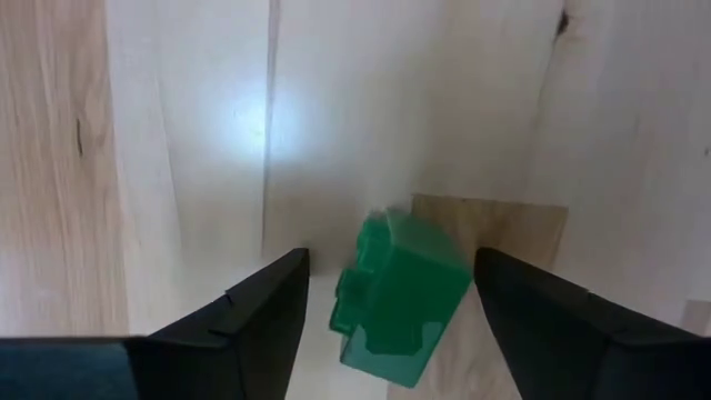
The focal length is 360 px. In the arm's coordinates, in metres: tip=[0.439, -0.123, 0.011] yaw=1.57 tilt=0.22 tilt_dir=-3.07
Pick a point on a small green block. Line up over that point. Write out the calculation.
Small green block: at (399, 295)
Spot straight below the gripper: (392, 266)
Error right in the picture: about 0.000 m
Error up in the picture: about 0.000 m
Picture right, in the arm's axes = (cos(yaw), sin(yaw)) = (cos(1.57), sin(1.57)) = (0.001, 1.000)
Picture up, in the arm's axes = (-sin(yaw), cos(yaw)) = (-1.000, 0.001)
Move = error right * picture right + error up * picture up = 0.000 * (0.001, 1.000) + 0.000 * (-1.000, 0.001) = (0.000, 0.000) m
New position = tip + move = (0.439, -0.123) + (0.000, 0.000) = (0.439, -0.123) m
Distance to move = sqrt(0.000^2 + 0.000^2) = 0.000 m
Lined up before the move (within 0.02 m)? 0.000 < 0.02, so yes
